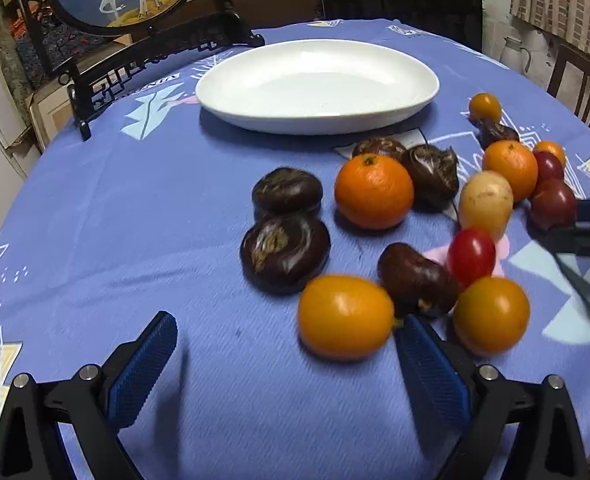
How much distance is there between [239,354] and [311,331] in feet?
0.137

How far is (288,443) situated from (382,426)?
40 mm

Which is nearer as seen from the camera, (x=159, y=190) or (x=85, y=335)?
(x=85, y=335)

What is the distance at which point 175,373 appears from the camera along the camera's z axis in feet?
0.379

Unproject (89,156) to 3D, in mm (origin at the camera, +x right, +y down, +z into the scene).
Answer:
(-260, -106, 271)

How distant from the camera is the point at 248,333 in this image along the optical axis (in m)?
0.127

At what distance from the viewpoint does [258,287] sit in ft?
0.465

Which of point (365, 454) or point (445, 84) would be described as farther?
point (445, 84)

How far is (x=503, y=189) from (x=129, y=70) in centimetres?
55.3

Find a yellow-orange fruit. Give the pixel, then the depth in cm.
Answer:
[344, 322], 9.7 cm

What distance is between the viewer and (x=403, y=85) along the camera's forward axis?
0.262 meters

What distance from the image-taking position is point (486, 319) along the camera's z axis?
8.7 cm

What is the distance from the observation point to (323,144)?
0.211 m

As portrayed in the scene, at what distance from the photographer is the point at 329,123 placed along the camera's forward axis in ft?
0.588

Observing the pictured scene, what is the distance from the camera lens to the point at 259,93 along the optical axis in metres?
0.275

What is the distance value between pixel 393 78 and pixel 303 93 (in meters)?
0.115

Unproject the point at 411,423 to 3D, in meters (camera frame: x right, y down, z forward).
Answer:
(0.050, 0.078, 0.092)

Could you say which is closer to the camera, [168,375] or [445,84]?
[168,375]
